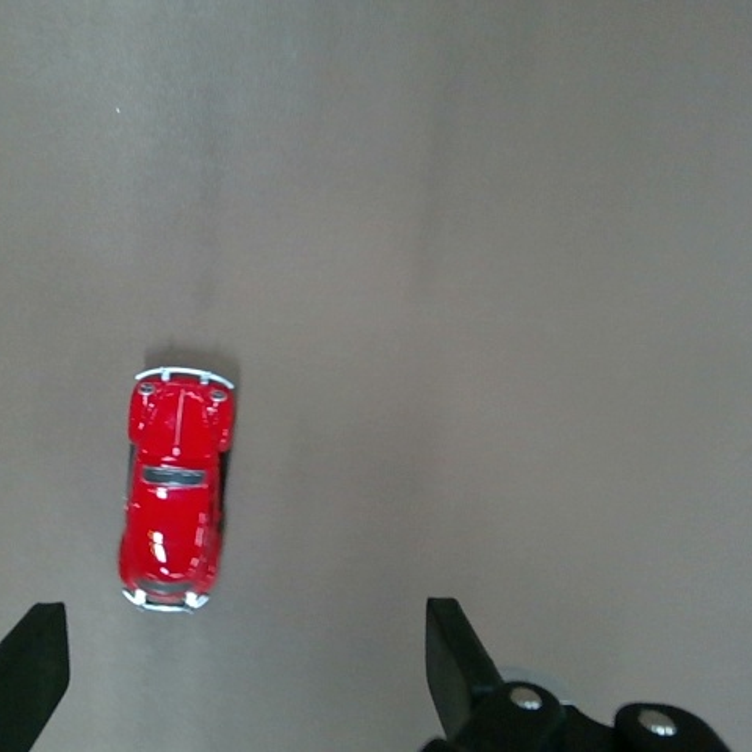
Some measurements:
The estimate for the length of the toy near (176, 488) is 4.4 inches.
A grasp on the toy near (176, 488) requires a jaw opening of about 1.6 inches.
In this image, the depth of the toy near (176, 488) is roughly 10.0 inches.
